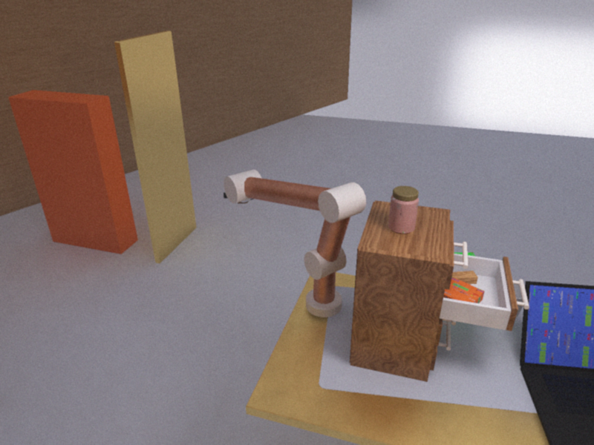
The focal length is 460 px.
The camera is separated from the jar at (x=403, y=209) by 40.5 inches.
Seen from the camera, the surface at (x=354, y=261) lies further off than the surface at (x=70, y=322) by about 19.2 inches.
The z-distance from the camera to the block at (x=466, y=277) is 45.6 inches.
